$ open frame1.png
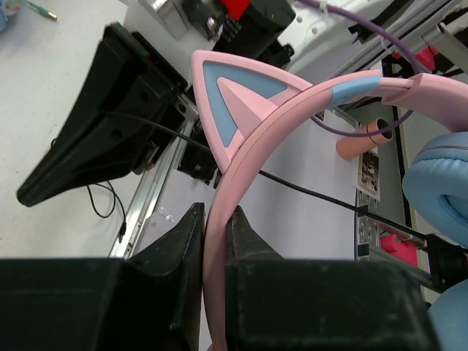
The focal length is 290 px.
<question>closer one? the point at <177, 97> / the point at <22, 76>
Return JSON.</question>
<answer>{"result": "point at <177, 97>"}</answer>
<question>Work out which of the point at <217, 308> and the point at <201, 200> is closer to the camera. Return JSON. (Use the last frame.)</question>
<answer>{"result": "point at <217, 308>"}</answer>
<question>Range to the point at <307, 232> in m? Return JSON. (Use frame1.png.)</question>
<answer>{"result_m": 0.652}</answer>
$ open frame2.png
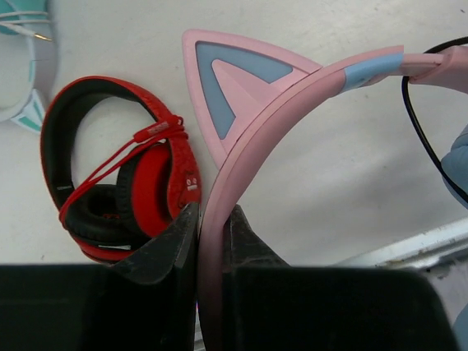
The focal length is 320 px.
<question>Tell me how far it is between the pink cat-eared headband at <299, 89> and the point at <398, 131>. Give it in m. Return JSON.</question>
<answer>{"result_m": 0.209}</answer>
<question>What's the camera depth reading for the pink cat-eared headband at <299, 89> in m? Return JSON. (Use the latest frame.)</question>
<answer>{"result_m": 0.116}</answer>
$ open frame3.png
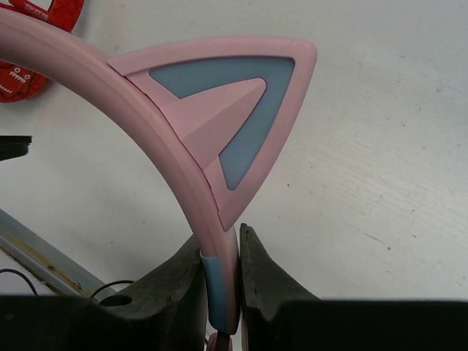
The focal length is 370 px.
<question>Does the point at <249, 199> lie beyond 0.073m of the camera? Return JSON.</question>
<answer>{"result": true}</answer>
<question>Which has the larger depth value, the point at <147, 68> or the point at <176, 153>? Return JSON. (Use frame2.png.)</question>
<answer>{"result": "point at <147, 68>"}</answer>
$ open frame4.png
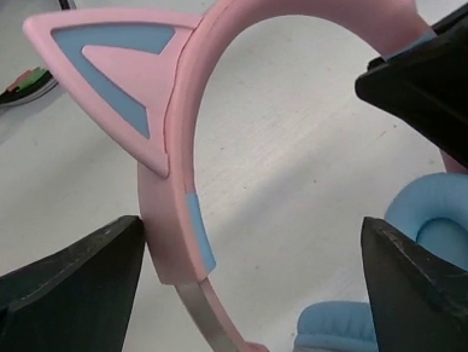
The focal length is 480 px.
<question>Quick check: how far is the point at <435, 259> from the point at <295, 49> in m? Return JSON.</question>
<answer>{"result_m": 0.381}</answer>
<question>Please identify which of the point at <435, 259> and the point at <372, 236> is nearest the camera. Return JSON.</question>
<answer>{"result": "point at <435, 259>"}</answer>
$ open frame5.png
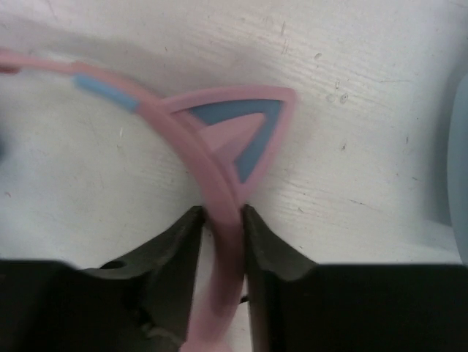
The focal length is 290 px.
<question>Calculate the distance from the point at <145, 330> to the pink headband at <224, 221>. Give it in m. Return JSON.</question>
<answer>{"result_m": 0.067}</answer>
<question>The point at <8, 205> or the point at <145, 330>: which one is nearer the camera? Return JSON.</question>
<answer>{"result": "point at <145, 330>"}</answer>
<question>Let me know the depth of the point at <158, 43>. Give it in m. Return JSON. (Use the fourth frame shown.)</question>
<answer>{"result_m": 0.140}</answer>
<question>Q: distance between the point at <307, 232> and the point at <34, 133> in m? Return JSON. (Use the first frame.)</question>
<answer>{"result_m": 0.558}</answer>
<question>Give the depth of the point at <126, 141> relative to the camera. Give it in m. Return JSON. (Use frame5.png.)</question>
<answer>{"result_m": 0.139}</answer>
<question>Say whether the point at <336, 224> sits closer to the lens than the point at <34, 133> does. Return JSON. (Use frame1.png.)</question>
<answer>{"result": false}</answer>
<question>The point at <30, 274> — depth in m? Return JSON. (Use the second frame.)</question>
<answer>{"result_m": 0.034}</answer>
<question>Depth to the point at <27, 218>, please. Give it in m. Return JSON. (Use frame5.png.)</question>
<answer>{"result_m": 0.153}</answer>
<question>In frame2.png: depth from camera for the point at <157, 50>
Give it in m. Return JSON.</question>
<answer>{"result_m": 0.323}</answer>
